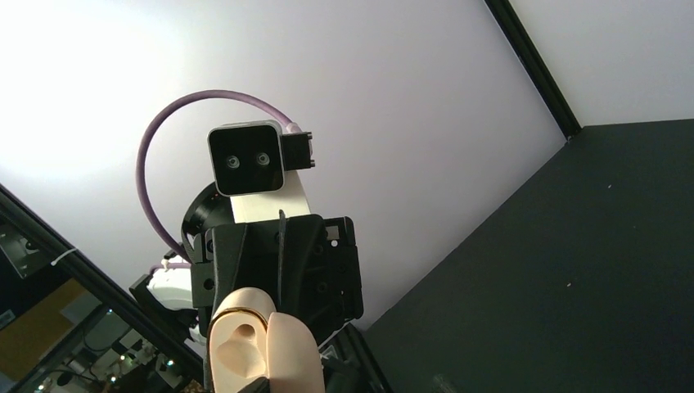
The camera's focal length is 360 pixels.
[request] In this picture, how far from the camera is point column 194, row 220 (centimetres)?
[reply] ~28.5 cm
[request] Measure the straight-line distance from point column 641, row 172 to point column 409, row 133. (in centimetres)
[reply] ~41.8 cm
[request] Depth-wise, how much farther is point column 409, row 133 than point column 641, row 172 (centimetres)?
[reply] ~19.1 cm
